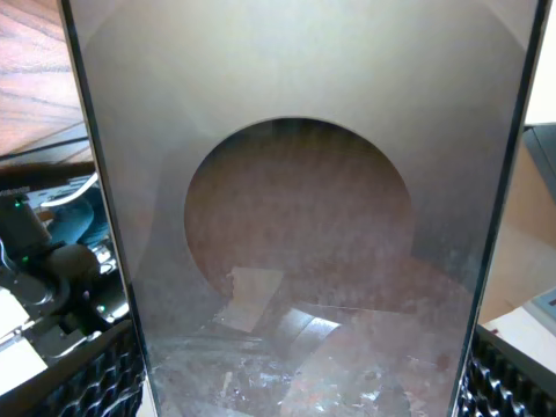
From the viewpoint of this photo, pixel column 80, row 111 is 40.7 centimeters away.
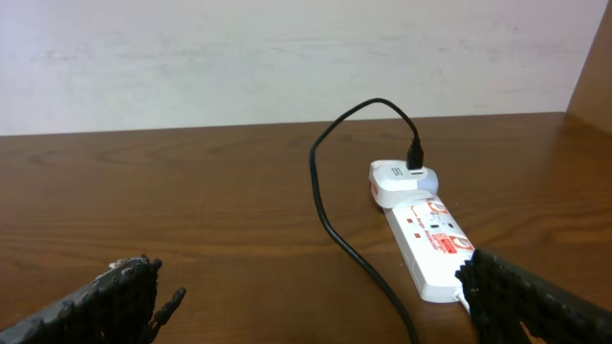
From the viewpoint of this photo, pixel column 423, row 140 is 54.0 centimeters away.
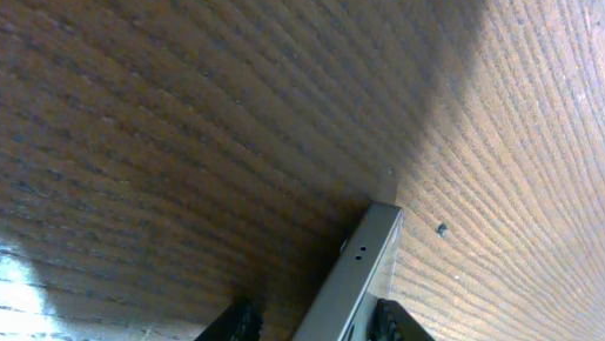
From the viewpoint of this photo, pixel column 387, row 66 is 8.1 centimeters away.
